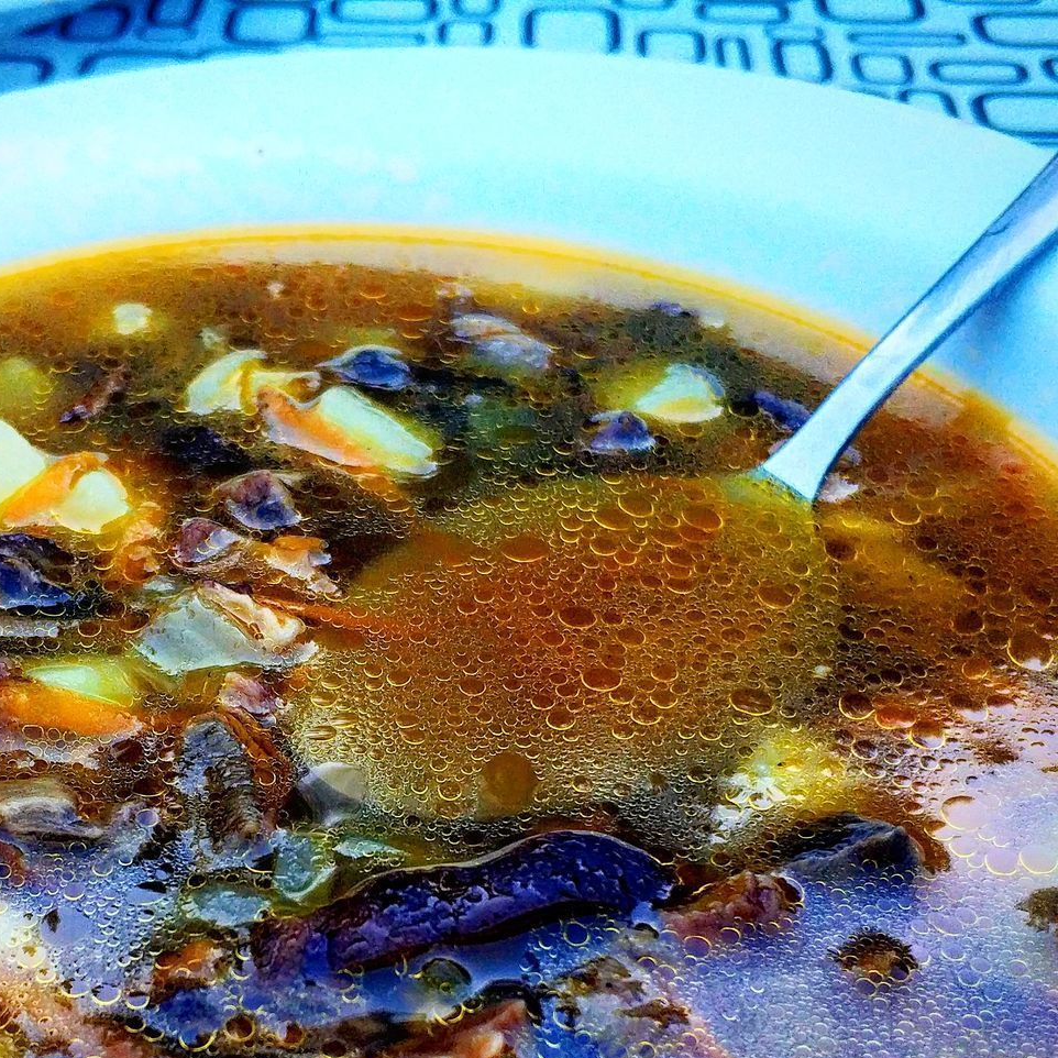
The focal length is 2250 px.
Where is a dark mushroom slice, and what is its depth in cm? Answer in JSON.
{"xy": [464, 901], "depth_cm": 23.6}
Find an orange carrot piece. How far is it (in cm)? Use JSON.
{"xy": [41, 708], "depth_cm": 26.0}
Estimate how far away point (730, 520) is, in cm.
29.1
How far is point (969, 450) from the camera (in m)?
0.298
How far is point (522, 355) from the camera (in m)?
0.318
